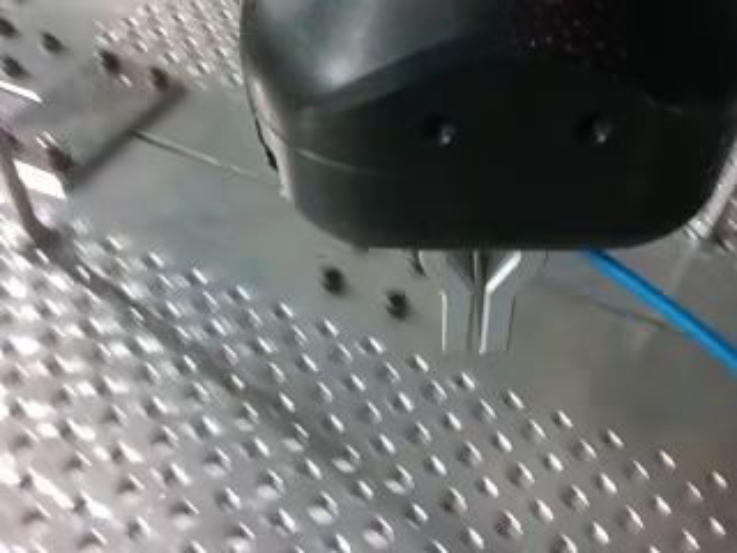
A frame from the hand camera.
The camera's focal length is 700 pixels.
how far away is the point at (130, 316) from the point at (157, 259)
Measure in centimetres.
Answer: 3.3
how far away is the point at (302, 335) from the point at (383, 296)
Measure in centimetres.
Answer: 4.2
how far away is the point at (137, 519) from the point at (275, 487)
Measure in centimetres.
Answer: 4.3
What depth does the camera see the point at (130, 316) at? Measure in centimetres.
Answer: 28.3
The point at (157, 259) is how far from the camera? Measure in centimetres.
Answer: 30.7
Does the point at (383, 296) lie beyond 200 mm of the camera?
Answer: Yep
